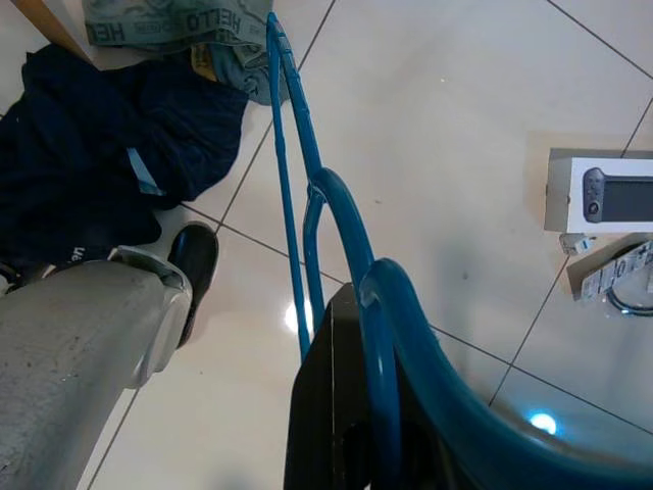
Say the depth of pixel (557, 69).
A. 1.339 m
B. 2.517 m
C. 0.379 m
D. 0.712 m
D. 0.712 m
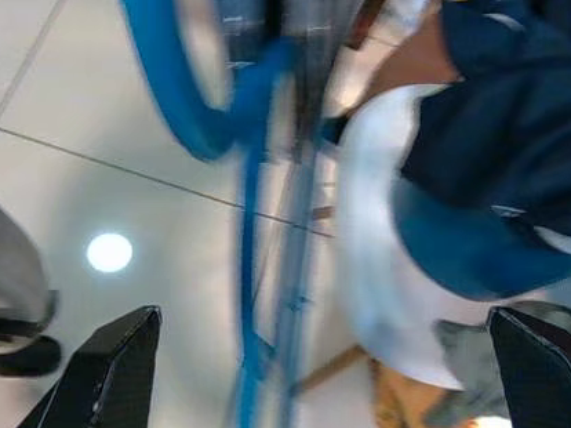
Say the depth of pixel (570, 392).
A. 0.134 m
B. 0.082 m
B. 0.082 m
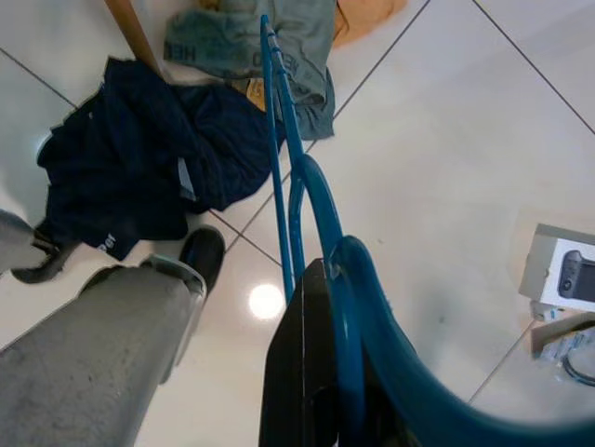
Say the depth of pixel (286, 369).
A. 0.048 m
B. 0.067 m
B. 0.067 m
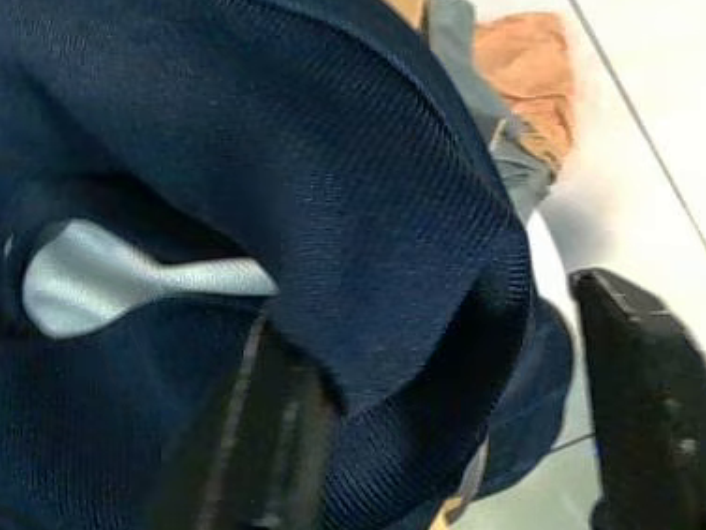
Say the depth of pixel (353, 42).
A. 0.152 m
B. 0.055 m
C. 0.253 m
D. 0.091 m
D. 0.091 m
